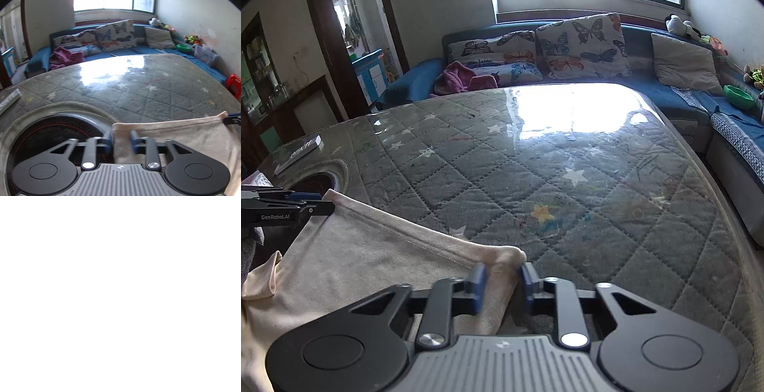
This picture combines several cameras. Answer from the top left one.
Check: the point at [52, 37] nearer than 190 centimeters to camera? Yes
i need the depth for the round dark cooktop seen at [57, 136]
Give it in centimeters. The distance between the lens and the round dark cooktop seen at [57, 136] is 16.9 centimeters.
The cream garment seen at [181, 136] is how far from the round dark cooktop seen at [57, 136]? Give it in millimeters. The vector from the round dark cooktop seen at [57, 136] to the cream garment seen at [181, 136] has a length of 215 millimeters.
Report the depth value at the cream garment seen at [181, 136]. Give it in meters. From the viewpoint of this photo, the cream garment seen at [181, 136] is 0.169 meters away.
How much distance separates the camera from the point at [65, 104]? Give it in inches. Along the camera's viewing axis, the point at [65, 104] is 8.7 inches out.
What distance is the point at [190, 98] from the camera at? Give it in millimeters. The camera is separated from the point at [190, 98] by 249 millimeters.
